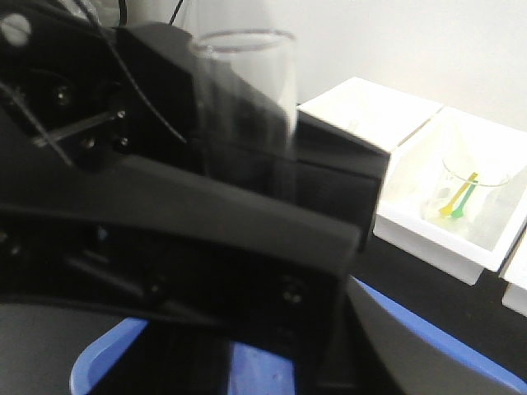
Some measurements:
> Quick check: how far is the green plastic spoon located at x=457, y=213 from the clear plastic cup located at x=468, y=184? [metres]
0.078
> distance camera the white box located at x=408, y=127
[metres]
0.665
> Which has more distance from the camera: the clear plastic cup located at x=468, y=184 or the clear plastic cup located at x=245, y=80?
clear plastic cup located at x=468, y=184
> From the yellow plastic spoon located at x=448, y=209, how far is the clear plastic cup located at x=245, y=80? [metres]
0.527
